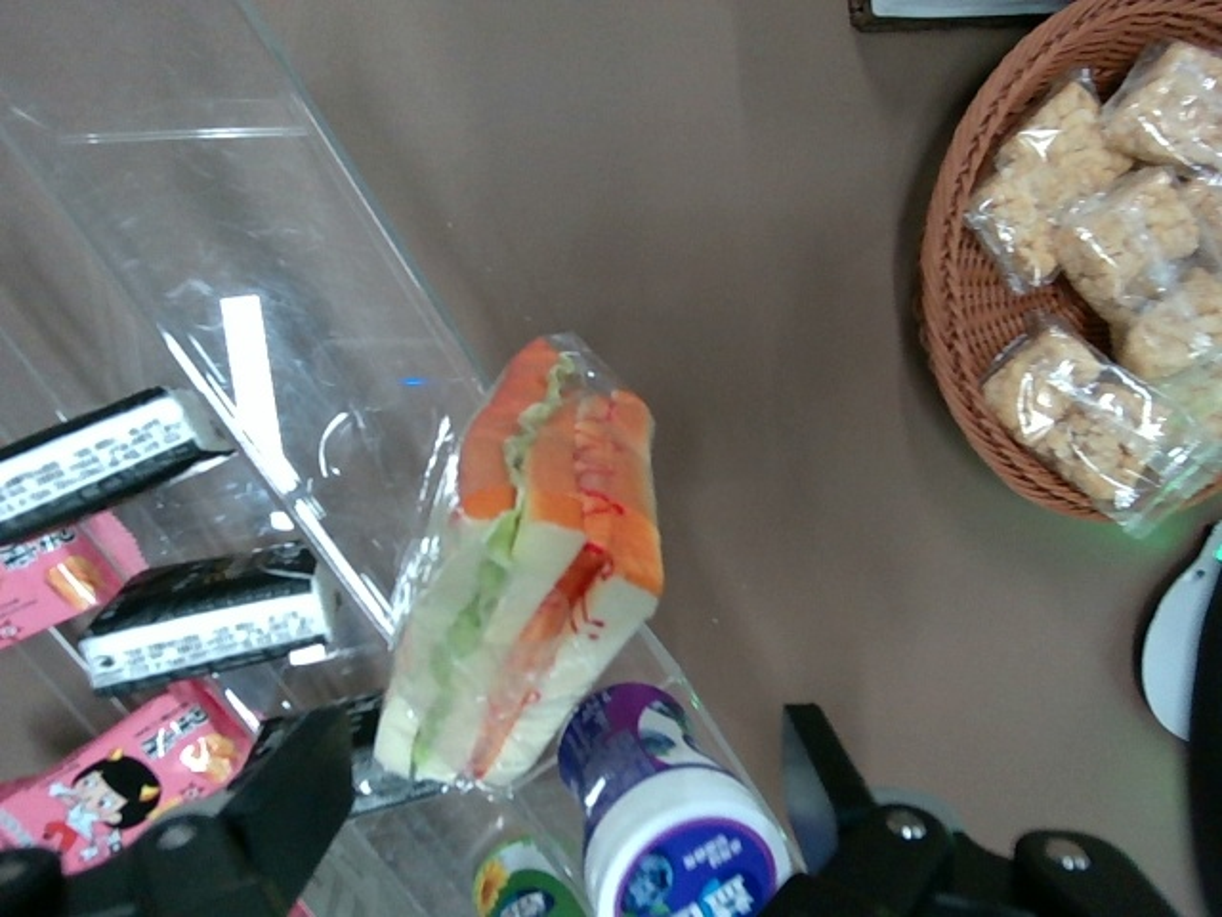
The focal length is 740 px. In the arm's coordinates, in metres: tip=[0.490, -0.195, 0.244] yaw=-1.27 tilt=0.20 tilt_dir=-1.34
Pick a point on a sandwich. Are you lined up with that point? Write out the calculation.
Sandwich: pixel (545, 581)
Where the gripper would land: (562, 675)
Gap right in the picture ~ -0.005 m
Gap up in the picture ~ 0.028 m
Picture right, in the arm's axes = (cos(yaw), sin(yaw)) = (cos(-1.27), sin(-1.27)) = (0.296, -0.955)
Picture up, in the arm's axes = (-sin(yaw), cos(yaw)) = (0.955, 0.296)
Move = gap right * picture right + gap up * picture up = -0.005 * (0.296, -0.955) + 0.028 * (0.955, 0.296) = (0.025, 0.013) m
Goal = tip + move = (0.490, -0.195) + (0.025, 0.013) = (0.515, -0.182) m
Length of the move = sqrt(0.025**2 + 0.013**2) = 0.028 m
Lined up (within 0.02 m)? 0.028 >= 0.02, so no
